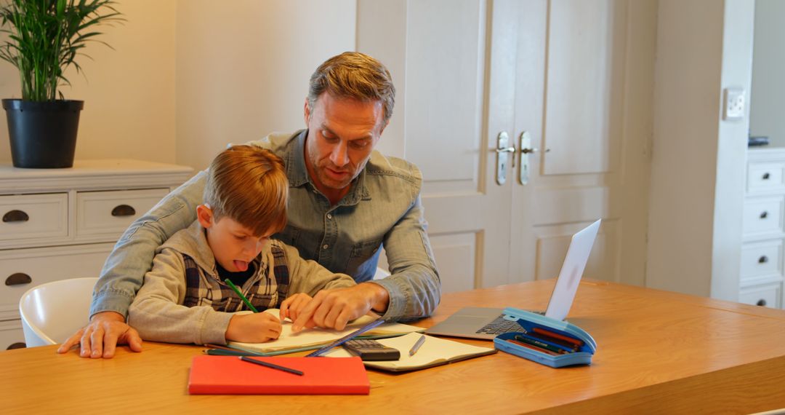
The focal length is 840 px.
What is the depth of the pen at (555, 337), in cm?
151.4
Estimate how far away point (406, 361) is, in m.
1.48
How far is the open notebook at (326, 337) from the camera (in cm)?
150.4
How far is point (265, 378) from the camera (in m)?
1.26
